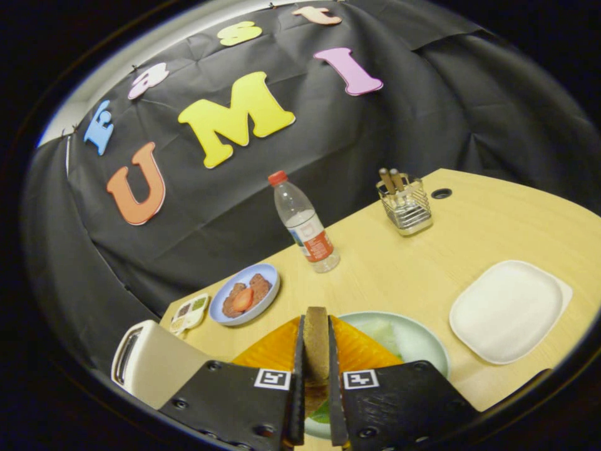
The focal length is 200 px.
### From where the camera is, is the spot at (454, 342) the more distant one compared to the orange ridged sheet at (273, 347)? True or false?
true

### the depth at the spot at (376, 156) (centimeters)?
63.2 centimeters

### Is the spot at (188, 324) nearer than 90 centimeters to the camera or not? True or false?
true

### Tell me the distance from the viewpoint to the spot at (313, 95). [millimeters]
549 millimeters

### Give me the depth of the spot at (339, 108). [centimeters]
56.7 centimeters

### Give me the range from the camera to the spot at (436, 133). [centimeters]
58.6 centimeters

